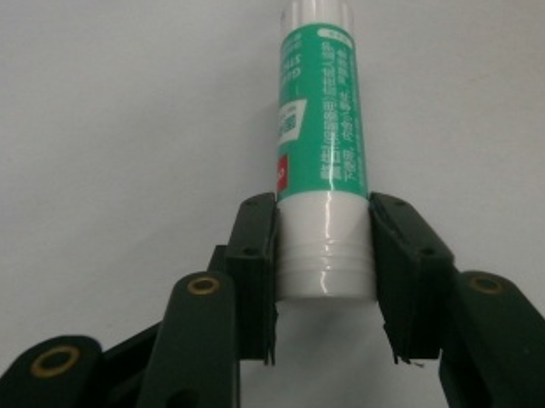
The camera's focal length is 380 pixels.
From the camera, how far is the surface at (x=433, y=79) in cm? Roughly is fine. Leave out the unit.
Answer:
16
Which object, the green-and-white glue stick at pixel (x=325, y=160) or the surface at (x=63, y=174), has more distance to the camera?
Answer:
surface at (x=63, y=174)
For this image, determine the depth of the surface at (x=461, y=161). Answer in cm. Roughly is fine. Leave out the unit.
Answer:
15
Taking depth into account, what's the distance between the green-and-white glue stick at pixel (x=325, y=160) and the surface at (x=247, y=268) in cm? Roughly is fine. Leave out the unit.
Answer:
3
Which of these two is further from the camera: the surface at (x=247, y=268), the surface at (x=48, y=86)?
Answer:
surface at (x=48, y=86)
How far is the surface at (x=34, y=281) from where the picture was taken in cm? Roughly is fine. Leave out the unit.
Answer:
13
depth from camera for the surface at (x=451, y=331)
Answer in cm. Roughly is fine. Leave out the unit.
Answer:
7
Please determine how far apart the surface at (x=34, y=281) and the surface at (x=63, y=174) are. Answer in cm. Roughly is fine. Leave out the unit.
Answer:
4
